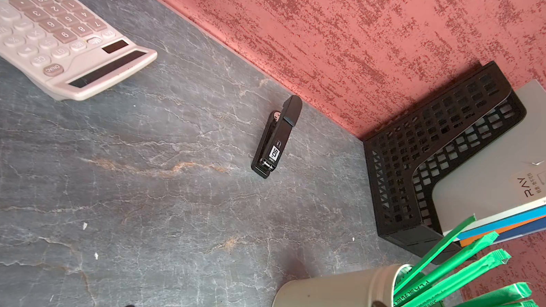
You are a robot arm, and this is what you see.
wondering how long the black stapler is
Measure in inches. Reply in plain English.
Answer: The overall length of the black stapler works out to 6 inches.
